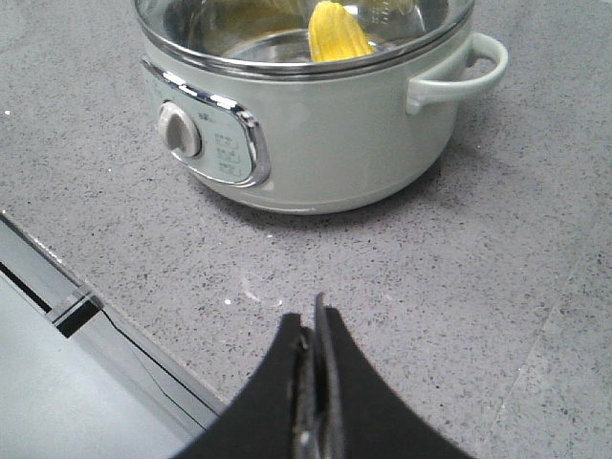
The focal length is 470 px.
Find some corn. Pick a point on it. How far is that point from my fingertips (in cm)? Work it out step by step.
Where the fingertips would meet: at (315, 347), depth ≈ 11.7 cm
Corn: at (337, 37), depth ≈ 37.4 cm
Ahead = object depth − fingertip depth = 37.4 − 11.7 = 25.7 cm
Right of the fingertips ≈ 2.4 cm
Down from the fingertips ≈ -17.5 cm
Total distance = √(ahead² + right² + down²) = √(25.7² + 2.4² + (-17.5)²) = 31.2 cm
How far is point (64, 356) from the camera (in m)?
1.008
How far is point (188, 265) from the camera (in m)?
0.350
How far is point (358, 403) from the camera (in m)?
0.074
